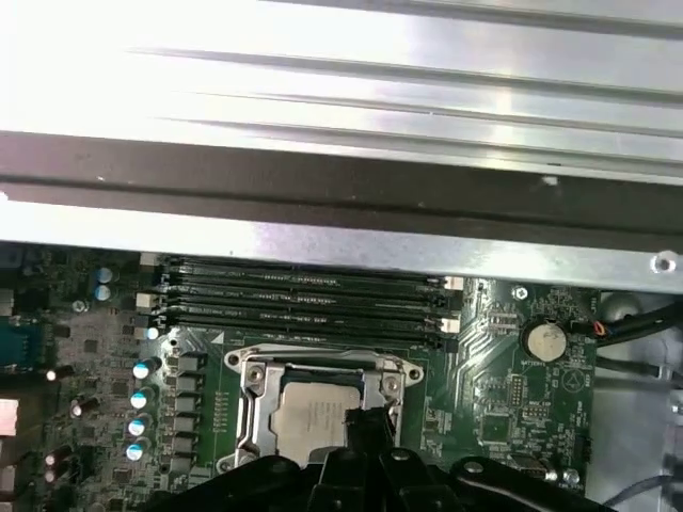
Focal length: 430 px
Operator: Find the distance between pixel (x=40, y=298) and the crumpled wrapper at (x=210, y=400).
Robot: no crumpled wrapper visible
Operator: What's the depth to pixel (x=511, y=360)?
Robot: 22.2 cm
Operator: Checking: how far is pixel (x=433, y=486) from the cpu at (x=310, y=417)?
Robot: 12.4 cm
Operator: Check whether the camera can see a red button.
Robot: nope
